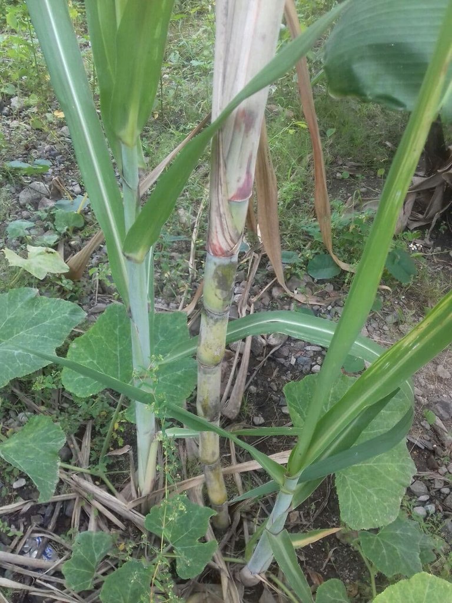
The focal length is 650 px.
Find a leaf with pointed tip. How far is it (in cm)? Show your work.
Location: (183, 532)
Edge pixels: (166, 499), (202, 570)
Apparent size = √((202 − 166)² + (570 − 499)²) = 80 px
Actual size ≈ 11.9 cm
Depth = focal length × actual size ÷ apparent size = 650 × 11.9 ÷ 80 = 96.7 cm
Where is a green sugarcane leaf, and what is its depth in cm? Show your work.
Location: (359, 451)
Edge pixels: (301, 481), (411, 423)
Apparent size = √((411 − 301)² + (481 − 423)²) = 124 px
Actual size ≈ 14.8 cm
Depth = focal length × actual size ÷ apparent size = 650 × 14.8 ÷ 124 = 77.6 cm
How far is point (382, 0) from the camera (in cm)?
68.9
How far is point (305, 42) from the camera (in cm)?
56.5
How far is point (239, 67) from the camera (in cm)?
62.8
